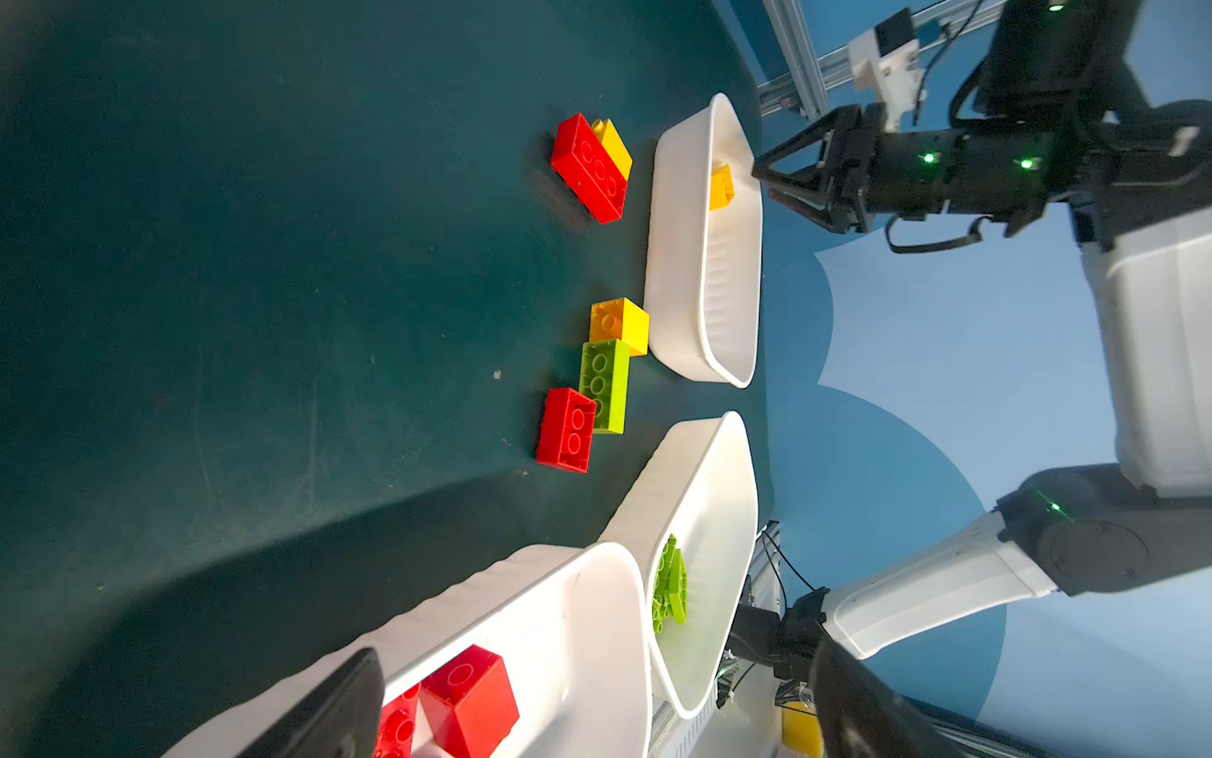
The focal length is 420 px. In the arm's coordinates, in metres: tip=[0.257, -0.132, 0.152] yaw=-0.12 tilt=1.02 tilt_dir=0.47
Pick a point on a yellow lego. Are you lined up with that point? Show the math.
Yellow lego: pixel (616, 317)
Where the gripper would land, going straight down: (318, 551)
Gap right in the picture: about 0.184 m
Gap up in the picture: about 0.124 m
Picture right, in the arm's axes = (cos(yaw), sin(yaw)) = (cos(-0.12), sin(-0.12)) = (0.993, -0.120)
Picture up, in the arm's axes = (-sin(yaw), cos(yaw)) = (0.120, 0.993)
Move = gap right * picture right + gap up * picture up = 0.184 * (0.993, -0.120) + 0.124 * (0.120, 0.993) = (0.198, 0.101) m
Goal = tip + move = (0.257, -0.132) + (0.198, 0.101) = (0.455, -0.031) m
Distance to move = sqrt(0.198^2 + 0.101^2) = 0.222 m
Lined up (within 0.02 m)? 0.222 >= 0.02, so no
